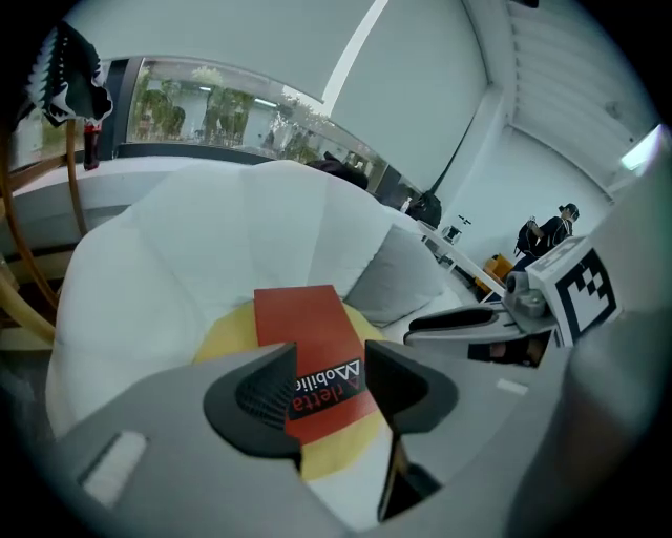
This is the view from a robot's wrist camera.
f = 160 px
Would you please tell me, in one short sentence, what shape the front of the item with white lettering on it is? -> Its front is rectangular.
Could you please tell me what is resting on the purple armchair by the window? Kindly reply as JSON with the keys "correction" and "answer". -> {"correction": "The armchair is white, not purple.", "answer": "A red, flat item with a dark label, a yellow item beneath it, and a light grey cushion are on it."}
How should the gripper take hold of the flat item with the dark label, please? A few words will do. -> Grip opposite edges gently, please.
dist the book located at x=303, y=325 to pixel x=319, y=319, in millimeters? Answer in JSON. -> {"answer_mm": 31}
